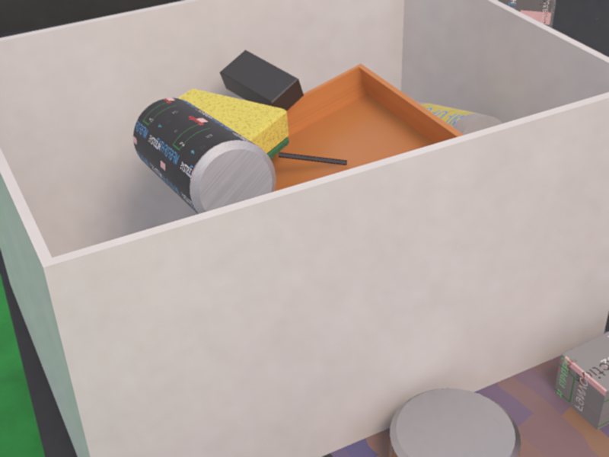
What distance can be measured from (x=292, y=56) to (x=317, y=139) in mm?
122

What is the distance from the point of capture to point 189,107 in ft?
1.93

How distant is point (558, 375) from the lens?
647mm

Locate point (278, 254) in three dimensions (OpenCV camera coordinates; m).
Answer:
(-0.015, 0.015, 0.502)

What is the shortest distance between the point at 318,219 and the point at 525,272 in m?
0.19

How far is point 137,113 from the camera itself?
749 millimetres

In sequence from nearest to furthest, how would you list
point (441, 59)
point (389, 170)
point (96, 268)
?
point (96, 268) → point (389, 170) → point (441, 59)

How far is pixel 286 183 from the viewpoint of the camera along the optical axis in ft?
2.19

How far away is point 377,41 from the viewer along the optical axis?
825mm

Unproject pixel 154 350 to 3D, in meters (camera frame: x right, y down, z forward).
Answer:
(-0.083, 0.068, 0.496)

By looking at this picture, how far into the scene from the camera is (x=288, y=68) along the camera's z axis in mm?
796

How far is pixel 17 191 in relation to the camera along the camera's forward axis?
49.3cm

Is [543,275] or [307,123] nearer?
[543,275]

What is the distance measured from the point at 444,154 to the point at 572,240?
15.3 centimetres

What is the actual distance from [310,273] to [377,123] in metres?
0.21

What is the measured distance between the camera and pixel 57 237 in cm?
77.4

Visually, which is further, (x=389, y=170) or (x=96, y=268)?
(x=389, y=170)

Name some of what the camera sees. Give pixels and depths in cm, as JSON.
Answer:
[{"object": "box", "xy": [261, 81], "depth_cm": 70.0}]
